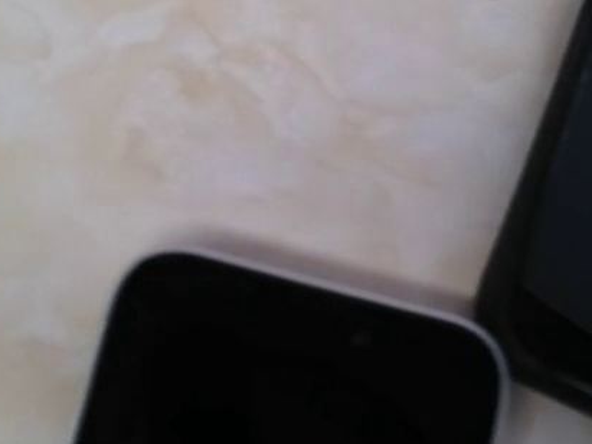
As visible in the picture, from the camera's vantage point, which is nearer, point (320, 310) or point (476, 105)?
point (320, 310)

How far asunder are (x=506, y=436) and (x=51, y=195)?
97 millimetres

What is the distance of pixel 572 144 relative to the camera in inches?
5.58

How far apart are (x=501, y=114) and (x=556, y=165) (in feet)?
0.057

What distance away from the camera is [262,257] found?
0.136 m

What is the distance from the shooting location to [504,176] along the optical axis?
14.8 centimetres

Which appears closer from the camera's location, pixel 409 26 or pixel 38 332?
pixel 38 332

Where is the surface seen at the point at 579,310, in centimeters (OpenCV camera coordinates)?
(5.4, 1.7, 13.5)

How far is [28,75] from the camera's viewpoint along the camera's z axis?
13.7 centimetres

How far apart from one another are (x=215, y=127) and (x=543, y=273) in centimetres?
6.9

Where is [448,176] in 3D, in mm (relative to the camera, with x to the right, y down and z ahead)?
(31, -9, 146)

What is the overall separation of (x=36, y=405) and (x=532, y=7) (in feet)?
0.437

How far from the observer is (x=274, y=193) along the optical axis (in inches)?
5.49

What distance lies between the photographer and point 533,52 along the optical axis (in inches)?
6.16

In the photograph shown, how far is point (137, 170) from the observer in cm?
13.6

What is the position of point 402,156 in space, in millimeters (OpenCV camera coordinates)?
(21, -13, 145)

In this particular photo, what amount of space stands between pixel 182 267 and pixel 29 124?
0.134 feet

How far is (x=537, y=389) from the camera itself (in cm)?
13.6

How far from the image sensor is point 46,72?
0.453 ft

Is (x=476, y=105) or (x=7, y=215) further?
(x=476, y=105)

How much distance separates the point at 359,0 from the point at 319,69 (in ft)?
0.064
